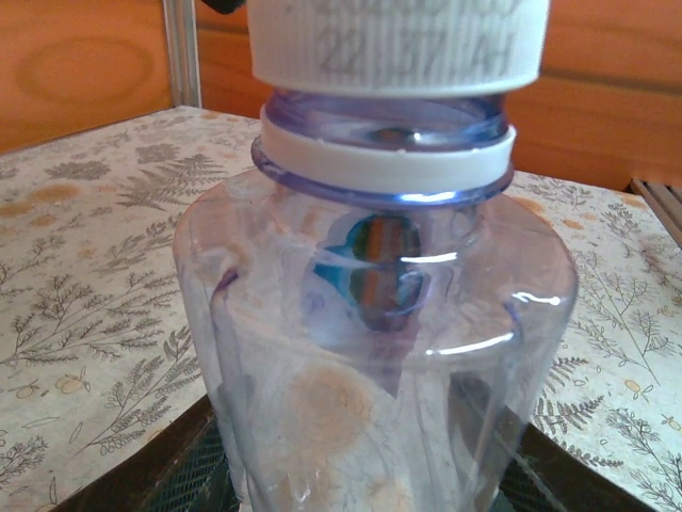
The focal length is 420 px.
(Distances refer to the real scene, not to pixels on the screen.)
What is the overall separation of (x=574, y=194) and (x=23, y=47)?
691mm

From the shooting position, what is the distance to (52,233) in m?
0.330

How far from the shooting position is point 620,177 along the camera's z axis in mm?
587

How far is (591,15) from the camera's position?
51.2 centimetres

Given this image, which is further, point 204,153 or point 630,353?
point 204,153

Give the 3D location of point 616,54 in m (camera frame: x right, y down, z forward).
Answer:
(0.350, -0.255, 0.523)

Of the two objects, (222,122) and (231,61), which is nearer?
(222,122)

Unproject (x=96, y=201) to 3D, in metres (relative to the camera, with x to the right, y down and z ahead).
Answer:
(-0.228, -0.050, 0.383)

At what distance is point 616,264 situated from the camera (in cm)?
37.6

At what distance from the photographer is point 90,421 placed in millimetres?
194

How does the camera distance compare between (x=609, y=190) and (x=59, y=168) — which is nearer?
(x=59, y=168)

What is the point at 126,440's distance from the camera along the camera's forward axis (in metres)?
0.188

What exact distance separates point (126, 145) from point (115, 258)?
267mm

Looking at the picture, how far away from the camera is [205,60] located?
2.308 ft

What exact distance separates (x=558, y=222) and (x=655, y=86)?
0.866 feet

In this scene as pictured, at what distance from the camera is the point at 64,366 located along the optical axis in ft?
0.723

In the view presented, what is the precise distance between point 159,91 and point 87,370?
624 mm

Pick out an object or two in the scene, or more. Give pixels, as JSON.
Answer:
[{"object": "white cap", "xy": [394, 43]}, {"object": "bluish-tinted bottle", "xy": [373, 353]}, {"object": "white collar ring", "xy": [383, 166]}]
